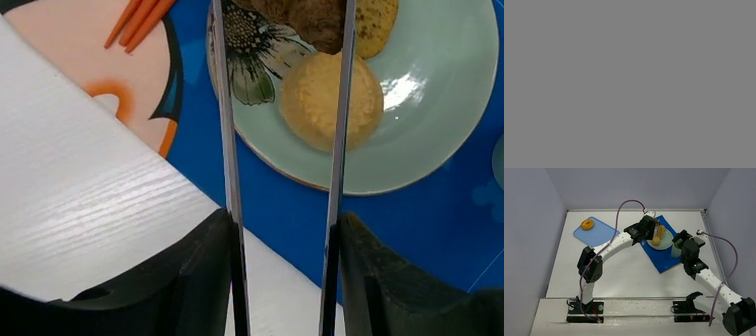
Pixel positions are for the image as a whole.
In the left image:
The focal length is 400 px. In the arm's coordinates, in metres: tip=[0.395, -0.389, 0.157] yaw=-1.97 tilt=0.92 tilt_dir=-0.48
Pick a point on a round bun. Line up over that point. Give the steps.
Round bun: pixel (331, 100)
Going straight down, the gripper lands at: (275, 199)
Gap right in the picture: about 0.032 m
Gap up in the picture: about 0.060 m
Picture right, in the arm's axes = (cos(yaw), sin(yaw)) = (cos(-1.97), sin(-1.97)) = (-0.389, -0.921)
Picture up, in the arm's axes = (-sin(yaw), cos(yaw)) = (0.921, -0.389)
Move = gap right * picture right + gap up * picture up = 0.032 * (-0.389, -0.921) + 0.060 * (0.921, -0.389) = (0.043, -0.053) m
New position = tip + move = (0.395, -0.389) + (0.043, -0.053) = (0.438, -0.442) m
Length of the move = sqrt(0.043^2 + (-0.053)^2) = 0.068 m
Already lined up (within 0.02 m)? 0.068 >= 0.02, so no
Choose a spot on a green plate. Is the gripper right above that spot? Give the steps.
Green plate: pixel (443, 44)
Going straight down, the gripper lands at: (275, 199)
Gap right in the picture: about 0.118 m
Gap up in the picture: about 0.108 m
Picture right, in the arm's axes = (cos(yaw), sin(yaw)) = (cos(-1.97), sin(-1.97)) = (-0.389, -0.921)
Picture up, in the arm's axes = (-sin(yaw), cos(yaw)) = (0.921, -0.389)
Move = gap right * picture right + gap up * picture up = 0.118 * (-0.389, -0.921) + 0.108 * (0.921, -0.389) = (0.054, -0.151) m
New position = tip + move = (0.395, -0.389) + (0.054, -0.151) = (0.449, -0.540) m
Length of the move = sqrt(0.054^2 + (-0.151)^2) = 0.160 m
Lined up (within 0.02 m)? 0.160 >= 0.02, so no
